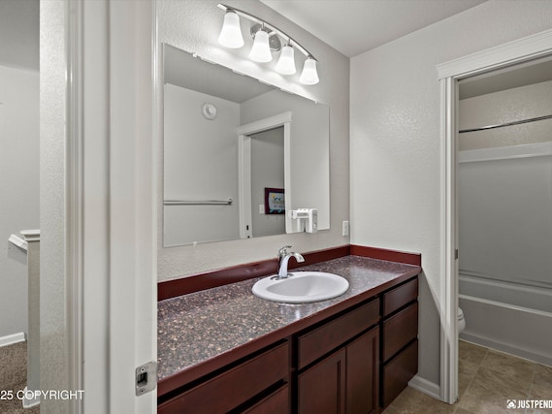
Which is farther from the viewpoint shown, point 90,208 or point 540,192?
point 540,192

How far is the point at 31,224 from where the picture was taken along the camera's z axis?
8.50ft

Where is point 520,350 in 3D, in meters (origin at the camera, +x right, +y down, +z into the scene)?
(1.91, 1.12, 2.28)

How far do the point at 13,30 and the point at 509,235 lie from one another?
4.18 meters

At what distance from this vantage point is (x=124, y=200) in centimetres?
55

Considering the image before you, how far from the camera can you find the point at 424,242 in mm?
1961

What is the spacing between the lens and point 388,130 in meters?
2.12

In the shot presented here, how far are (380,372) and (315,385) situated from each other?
0.61m

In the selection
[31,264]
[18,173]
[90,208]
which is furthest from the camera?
[18,173]

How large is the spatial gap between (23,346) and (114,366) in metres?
2.72

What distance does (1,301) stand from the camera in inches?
98.6

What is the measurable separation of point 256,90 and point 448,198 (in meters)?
1.33

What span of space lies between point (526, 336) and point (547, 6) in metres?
2.24

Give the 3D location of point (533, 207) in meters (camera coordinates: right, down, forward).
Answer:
(2.37, 0.00, 2.69)

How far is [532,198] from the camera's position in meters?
2.69

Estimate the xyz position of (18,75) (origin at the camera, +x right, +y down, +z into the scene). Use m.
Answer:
(-2.05, -1.05, 2.50)

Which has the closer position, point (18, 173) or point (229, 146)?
point (229, 146)

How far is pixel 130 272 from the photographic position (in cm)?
55

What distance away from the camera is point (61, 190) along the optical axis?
702mm

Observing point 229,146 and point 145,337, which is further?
point 229,146

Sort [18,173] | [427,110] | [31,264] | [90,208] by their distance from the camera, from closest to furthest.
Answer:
[90,208] → [31,264] → [427,110] → [18,173]

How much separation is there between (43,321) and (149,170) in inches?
25.6

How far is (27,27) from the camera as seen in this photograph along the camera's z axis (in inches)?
73.3
